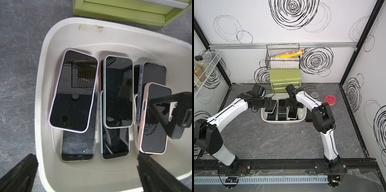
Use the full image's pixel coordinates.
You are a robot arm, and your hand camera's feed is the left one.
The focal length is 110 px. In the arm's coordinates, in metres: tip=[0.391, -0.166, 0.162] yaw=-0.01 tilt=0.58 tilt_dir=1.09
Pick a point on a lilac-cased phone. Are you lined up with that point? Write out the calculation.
Lilac-cased phone: pixel (73, 91)
Going straight down, the gripper lands at: (70, 129)
Gap right in the picture ≈ 0.007 m
Gap up in the picture ≈ 0.066 m
Picture right, in the arm's axes = (cos(yaw), sin(yaw)) = (cos(-0.01), sin(-0.01)) = (1.000, -0.010)
Picture up, in the arm's axes = (-sin(yaw), cos(yaw)) = (0.010, 1.000)
Move = gap right · picture right + gap up · picture up = 0.007 · (1.000, -0.010) + 0.066 · (0.010, 1.000) = (0.008, 0.066) m
Target = tip + move = (0.391, -0.166) + (0.008, 0.066) = (0.399, -0.100) m
Length of the move = √(0.008² + 0.066²) = 0.066 m
Lined up (within 0.02 m)? 0.066 ≥ 0.02, so no
